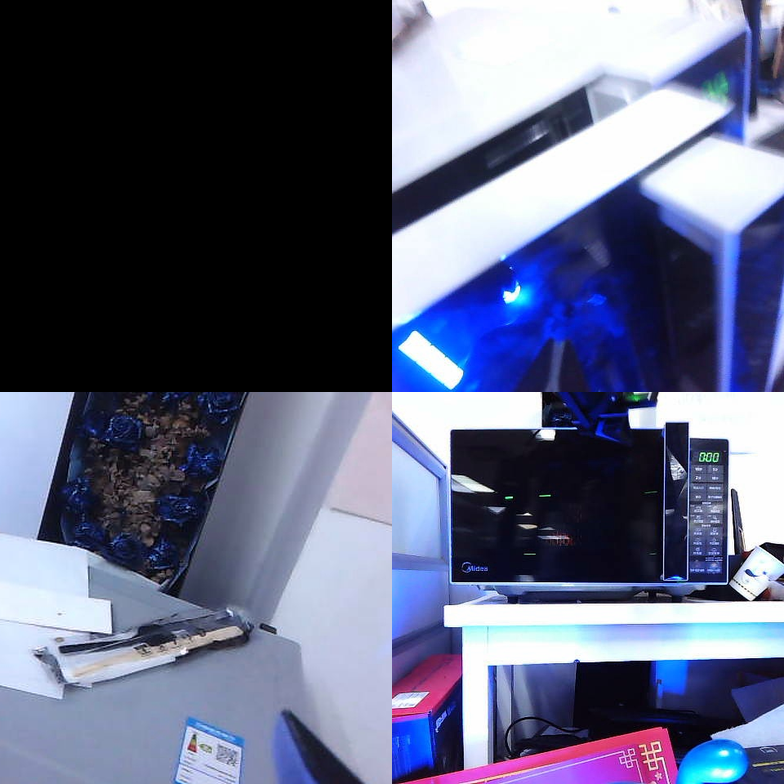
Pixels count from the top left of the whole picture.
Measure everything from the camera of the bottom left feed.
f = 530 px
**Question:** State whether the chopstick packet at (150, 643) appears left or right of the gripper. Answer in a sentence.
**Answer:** Measured against the claw, the chopstick packet at (150, 643) lies right.

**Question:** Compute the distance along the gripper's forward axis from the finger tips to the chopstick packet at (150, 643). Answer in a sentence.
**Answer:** Measured along the approach axis, the fingertips are short of the chopstick packet at (150, 643) by 28 cm.

